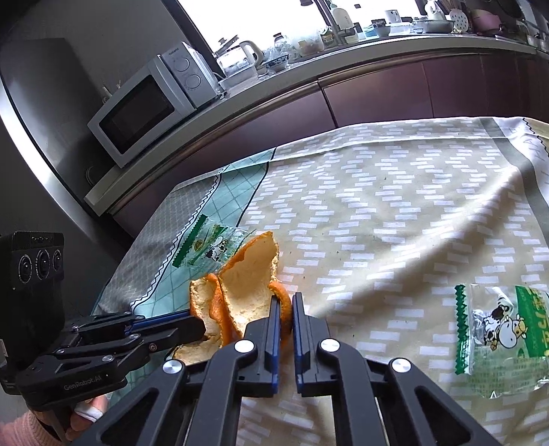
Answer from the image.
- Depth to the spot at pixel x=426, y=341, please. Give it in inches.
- around 3.3 inches
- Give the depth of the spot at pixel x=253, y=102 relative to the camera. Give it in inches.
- around 19.6 inches
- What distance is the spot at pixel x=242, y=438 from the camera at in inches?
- around 3.3 inches
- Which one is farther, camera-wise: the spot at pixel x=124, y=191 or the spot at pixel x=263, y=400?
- the spot at pixel x=124, y=191
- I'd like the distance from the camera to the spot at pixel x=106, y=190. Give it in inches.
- around 25.2 inches
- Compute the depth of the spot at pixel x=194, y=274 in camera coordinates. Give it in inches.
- around 8.2 inches
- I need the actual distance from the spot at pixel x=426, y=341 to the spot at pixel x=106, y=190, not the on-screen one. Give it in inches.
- around 34.7 inches
